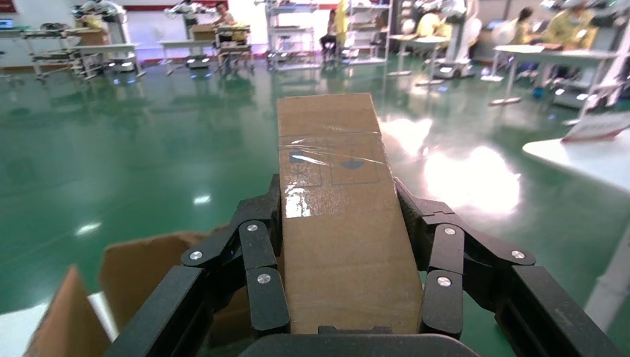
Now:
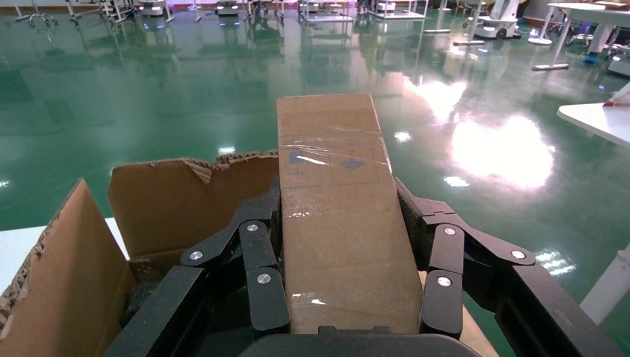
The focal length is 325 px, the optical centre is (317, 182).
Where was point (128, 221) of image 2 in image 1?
[118, 302]
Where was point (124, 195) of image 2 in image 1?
[114, 275]
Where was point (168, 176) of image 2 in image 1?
[161, 252]
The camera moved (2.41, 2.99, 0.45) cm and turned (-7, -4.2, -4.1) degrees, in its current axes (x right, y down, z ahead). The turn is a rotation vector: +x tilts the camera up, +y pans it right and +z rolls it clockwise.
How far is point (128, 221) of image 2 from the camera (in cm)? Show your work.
Same point in image 1: (118, 302)
Lens distortion: small
Corrected for the turn = (118, 302) rotated by (7, 4.2, 4.1) degrees = (149, 242)
Shift in x = 149 − 128 = 21 px
Pixels from centre = 149 − 317 = -168 px
Depth = (focal length × move right − pixels from centre × move ahead) ÷ shift = (325 × 2.41 − (-168) × 0.45) ÷ 21 = (783.25 − (-75.6)) ÷ 21 = 858.85 ÷ 21 = 40.9 cm
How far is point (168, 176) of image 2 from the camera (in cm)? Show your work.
Same point in image 1: (161, 252)
Lens distortion: small
Corrected for the turn = (161, 252) rotated by (7, 4.2, 4.1) degrees = (189, 200)
Shift in y = 200 − 176 = 24 px
Pixels from centre = 200 − 182 = 18 px
Depth = (focal length × move down − pixels from centre × move ahead) ÷ shift = (325 × 2.99 − 18 × 0.45) ÷ 24 = (971.75 − 8.1) ÷ 24 = 963.65 ÷ 24 = 40.2 cm
